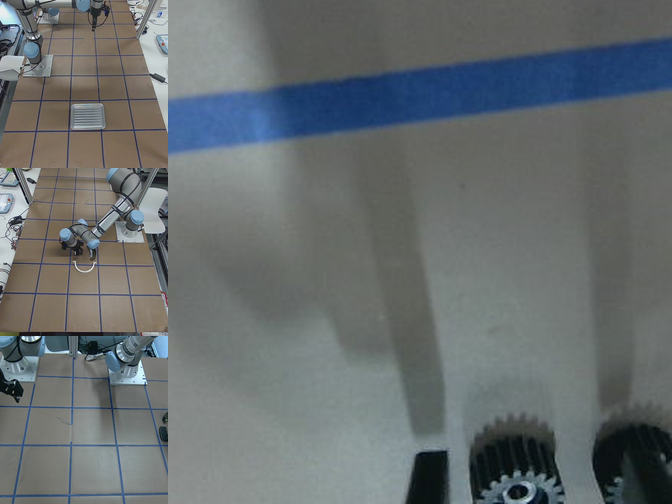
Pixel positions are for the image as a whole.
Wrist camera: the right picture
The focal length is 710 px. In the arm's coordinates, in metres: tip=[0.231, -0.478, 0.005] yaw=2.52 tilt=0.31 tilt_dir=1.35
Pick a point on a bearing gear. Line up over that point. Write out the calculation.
Bearing gear: at (515, 488)
Spot straight below the gripper: (532, 479)
Gap right in the image ≈ -0.003 m
Gap up in the image ≈ -0.006 m
Image right, in the arm's axes = (cos(yaw), sin(yaw)) = (cos(2.52), sin(2.52)) = (-0.813, 0.582)
Image up, in the arm's axes = (-sin(yaw), cos(yaw)) = (-0.582, -0.813)
Move = gap right · image right + gap up · image up = -0.003 · (-0.813, 0.582) + (-0.006) · (-0.582, -0.813) = (0.006, 0.003) m
Goal = tip + move = (0.231, -0.478) + (0.006, 0.003) = (0.237, -0.475) m
Length of the move = √(0.006² + 0.003²) = 0.007 m
Lined up to begin with (within 0.02 m)? 0.007 < 0.02, so yes
